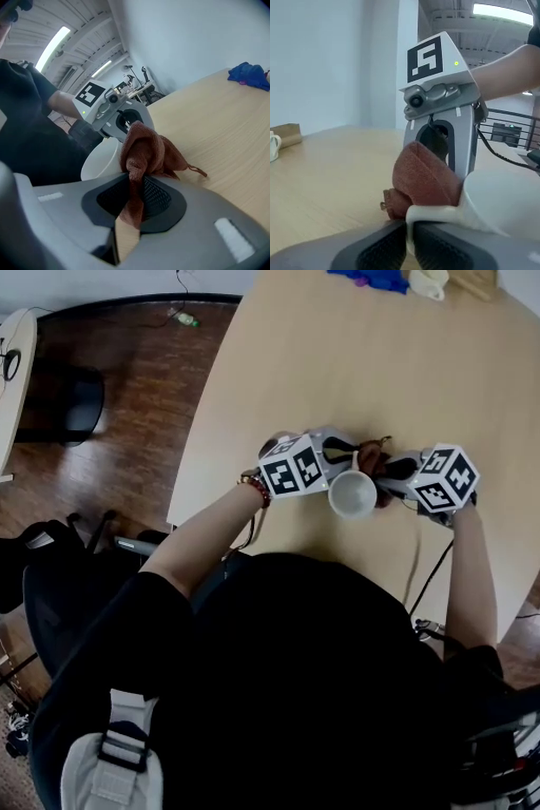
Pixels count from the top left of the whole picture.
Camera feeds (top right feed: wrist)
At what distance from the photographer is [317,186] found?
0.716ft

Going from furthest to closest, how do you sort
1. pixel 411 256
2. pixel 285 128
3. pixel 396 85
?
pixel 396 85, pixel 285 128, pixel 411 256

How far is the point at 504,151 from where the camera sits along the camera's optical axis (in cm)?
47.2

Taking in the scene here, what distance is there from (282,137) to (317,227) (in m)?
0.460

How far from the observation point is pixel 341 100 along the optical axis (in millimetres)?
803

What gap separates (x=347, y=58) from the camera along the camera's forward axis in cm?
78.8

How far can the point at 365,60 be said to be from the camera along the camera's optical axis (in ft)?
3.080

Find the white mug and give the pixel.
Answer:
[518, 204]

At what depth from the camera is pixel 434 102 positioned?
15.0 cm

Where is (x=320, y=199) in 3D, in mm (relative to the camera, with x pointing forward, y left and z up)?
(184, 145, -107)

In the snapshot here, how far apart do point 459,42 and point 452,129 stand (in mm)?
4540

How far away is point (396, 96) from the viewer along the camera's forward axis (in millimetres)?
1012

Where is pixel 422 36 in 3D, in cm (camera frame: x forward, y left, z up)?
(219.2, -32.2, 186.5)

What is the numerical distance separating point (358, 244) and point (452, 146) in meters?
0.115

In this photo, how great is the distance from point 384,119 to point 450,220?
1.034 m

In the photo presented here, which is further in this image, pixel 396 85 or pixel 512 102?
pixel 512 102

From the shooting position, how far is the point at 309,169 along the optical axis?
276 mm

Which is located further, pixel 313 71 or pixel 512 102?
pixel 512 102
